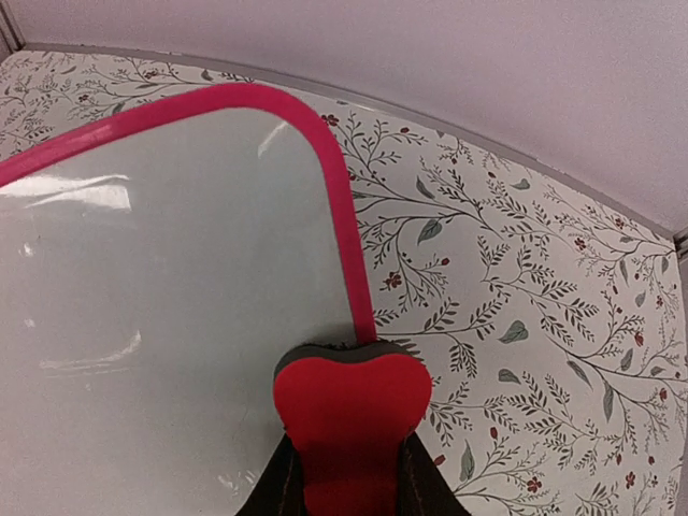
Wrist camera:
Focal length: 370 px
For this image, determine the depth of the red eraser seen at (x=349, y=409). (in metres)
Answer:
0.080 metres, roughly.
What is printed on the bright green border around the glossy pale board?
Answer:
The board's border is pinkish red rather than green, and no printing can be seen on it.
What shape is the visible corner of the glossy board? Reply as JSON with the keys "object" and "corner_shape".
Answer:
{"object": "glossy board", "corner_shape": "rounded"}
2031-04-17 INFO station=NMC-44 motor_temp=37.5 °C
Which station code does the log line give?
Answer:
NMC-44
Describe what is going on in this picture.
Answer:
A black gripper holds a red object with a dark layer underneath, over the edge of a glossy pale board with a coloured rim. The board lies on a white surface patterned with leafy branches and small red flowers. A plain pale wall or panel runs along the far side.
